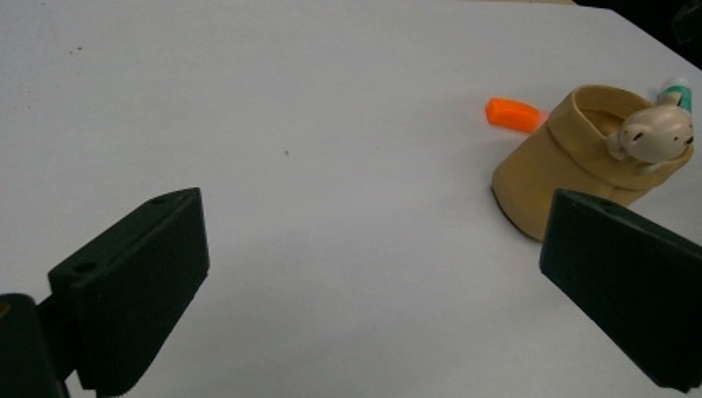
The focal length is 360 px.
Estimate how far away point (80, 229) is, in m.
0.174
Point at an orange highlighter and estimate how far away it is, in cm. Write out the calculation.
Pixel: (512, 115)
Opposite edges: (511, 128), (518, 101)
Size in the image = sqrt((518 - 511)^2 + (128 - 101)^2) = 28 px
Physical size: about 2.4 cm
Distance from the camera = focal length * physical size / size in the image = 360 * 2.4 / 28 = 30.9 cm
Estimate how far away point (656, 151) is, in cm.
16.4
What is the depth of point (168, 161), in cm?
21.0
